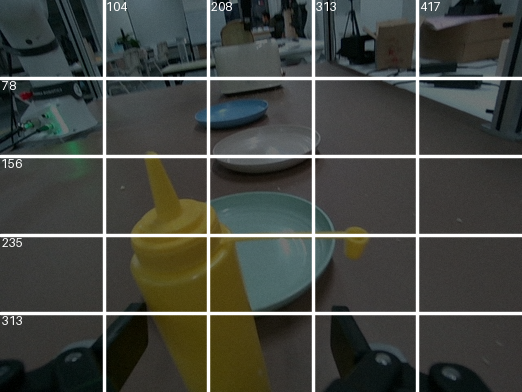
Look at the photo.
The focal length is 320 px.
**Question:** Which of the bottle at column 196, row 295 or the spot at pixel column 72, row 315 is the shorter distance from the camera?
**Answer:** The bottle at column 196, row 295

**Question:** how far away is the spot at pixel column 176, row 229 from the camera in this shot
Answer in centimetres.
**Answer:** 12 cm

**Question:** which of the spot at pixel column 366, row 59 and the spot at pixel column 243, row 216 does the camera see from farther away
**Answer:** The spot at pixel column 366, row 59

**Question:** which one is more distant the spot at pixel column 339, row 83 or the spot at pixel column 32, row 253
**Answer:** The spot at pixel column 339, row 83

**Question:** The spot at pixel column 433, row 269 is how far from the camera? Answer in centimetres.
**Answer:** 29 cm

